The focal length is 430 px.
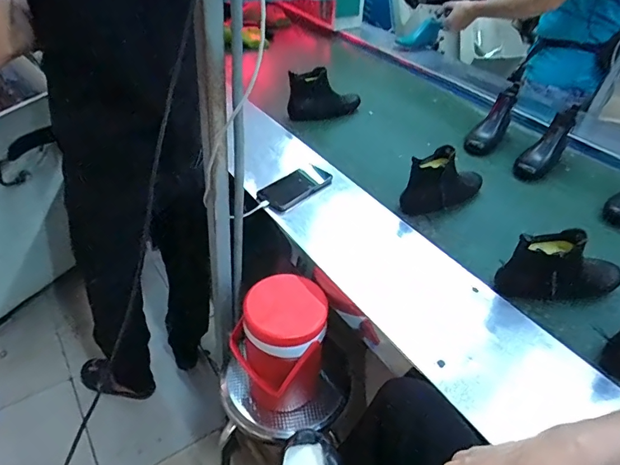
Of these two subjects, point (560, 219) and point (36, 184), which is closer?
point (560, 219)

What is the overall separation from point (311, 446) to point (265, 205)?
22.09 inches

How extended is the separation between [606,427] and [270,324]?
49.4 centimetres

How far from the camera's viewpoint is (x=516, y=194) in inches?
43.09

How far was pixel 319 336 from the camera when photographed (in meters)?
0.715

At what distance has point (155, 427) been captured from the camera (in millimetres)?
1302

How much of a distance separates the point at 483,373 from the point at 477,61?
1937mm

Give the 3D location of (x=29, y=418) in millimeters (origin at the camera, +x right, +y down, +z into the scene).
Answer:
(-886, 590, 1350)

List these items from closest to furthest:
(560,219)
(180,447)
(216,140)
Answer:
(216,140) < (560,219) < (180,447)

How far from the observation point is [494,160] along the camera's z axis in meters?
1.092

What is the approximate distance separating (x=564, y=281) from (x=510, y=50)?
5.062 ft

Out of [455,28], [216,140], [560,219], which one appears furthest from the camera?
[455,28]

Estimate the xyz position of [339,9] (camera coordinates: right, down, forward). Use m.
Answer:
(0.146, -1.112, 2.128)

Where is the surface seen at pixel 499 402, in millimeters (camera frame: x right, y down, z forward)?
(263, 236, 591)

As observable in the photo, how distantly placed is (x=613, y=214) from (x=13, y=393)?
1.904 metres

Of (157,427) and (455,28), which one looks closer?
(157,427)

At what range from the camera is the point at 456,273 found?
78.0 centimetres

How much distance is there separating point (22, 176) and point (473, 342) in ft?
4.400

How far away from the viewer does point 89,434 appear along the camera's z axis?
124.9 centimetres

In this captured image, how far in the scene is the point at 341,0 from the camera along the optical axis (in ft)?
6.818

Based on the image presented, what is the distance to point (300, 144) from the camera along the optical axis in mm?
1134

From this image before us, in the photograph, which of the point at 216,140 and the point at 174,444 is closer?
the point at 216,140

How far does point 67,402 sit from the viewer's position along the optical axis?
54.80 inches
